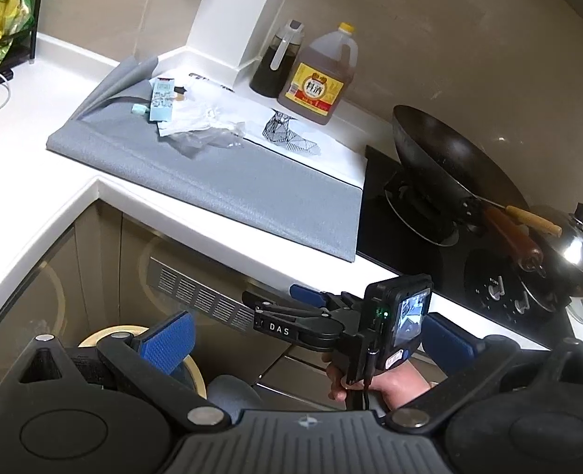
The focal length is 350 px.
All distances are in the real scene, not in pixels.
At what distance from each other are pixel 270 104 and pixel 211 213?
1.464 ft

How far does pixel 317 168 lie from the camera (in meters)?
0.65

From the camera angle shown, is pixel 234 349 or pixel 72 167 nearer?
pixel 72 167

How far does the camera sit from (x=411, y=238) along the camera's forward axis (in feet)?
2.06

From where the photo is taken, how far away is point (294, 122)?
0.73m

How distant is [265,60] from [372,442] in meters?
0.88

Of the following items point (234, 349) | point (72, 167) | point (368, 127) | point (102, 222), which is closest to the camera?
point (72, 167)

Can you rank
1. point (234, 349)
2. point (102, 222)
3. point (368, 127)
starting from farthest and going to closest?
1. point (368, 127)
2. point (234, 349)
3. point (102, 222)

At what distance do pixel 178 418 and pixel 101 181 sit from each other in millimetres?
479

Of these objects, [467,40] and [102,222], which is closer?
[102,222]

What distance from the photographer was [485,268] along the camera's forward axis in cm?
65.8

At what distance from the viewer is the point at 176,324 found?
123mm

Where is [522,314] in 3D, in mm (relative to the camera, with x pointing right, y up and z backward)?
(475, -164, -595)

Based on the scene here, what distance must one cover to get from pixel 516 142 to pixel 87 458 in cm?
109.0

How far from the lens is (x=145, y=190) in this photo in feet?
1.55

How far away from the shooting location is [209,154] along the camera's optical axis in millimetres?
554

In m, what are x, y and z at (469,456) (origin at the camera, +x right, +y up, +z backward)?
(0.030, -0.038, -0.045)

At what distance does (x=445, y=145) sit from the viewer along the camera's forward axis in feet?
2.43

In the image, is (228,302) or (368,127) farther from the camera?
(368,127)

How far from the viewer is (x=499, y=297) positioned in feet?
2.00

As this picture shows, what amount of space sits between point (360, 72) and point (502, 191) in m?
0.47

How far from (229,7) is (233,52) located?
11.5 centimetres

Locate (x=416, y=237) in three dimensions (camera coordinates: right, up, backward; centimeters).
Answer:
(23.8, -0.1, -63.9)
